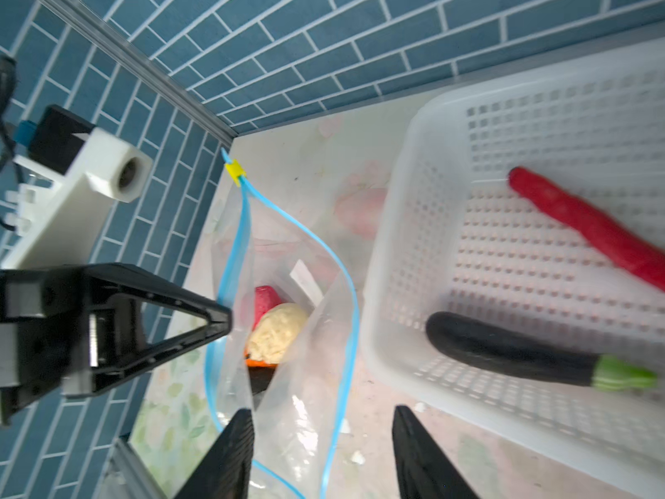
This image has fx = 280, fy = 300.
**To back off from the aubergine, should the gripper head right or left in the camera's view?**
Left.

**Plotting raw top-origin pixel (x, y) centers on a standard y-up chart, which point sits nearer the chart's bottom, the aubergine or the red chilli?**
The red chilli.

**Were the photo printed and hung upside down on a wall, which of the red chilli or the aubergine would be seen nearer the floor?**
The red chilli.

